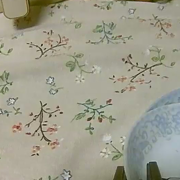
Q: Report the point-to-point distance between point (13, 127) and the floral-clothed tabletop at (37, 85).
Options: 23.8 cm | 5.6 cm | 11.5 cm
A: 5.6 cm
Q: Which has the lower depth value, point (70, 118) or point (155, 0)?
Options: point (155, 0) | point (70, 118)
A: point (70, 118)
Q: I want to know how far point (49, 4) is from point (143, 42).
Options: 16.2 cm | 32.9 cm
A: 16.2 cm
